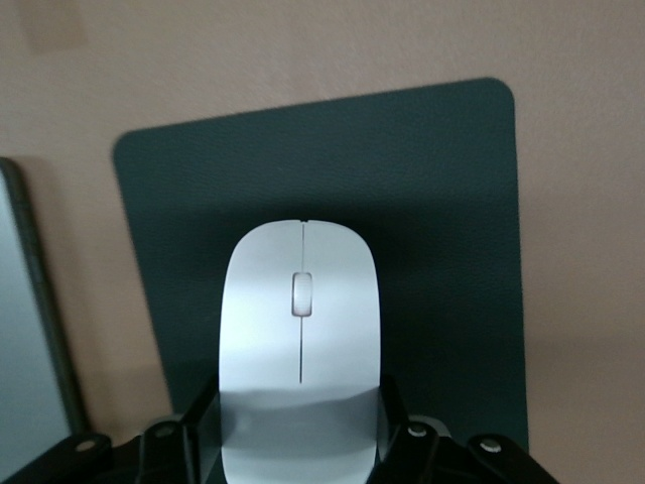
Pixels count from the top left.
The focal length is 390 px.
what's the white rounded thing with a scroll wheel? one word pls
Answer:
Mouse
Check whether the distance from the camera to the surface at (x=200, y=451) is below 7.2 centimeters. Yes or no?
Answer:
no
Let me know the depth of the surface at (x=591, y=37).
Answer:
about 14.8 centimeters
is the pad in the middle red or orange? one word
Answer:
Green
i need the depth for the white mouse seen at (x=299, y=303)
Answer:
about 13.6 centimeters
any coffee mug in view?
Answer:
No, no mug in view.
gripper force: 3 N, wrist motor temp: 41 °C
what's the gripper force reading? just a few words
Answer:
3 N
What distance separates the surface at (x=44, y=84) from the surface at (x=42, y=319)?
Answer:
about 9.6 centimeters
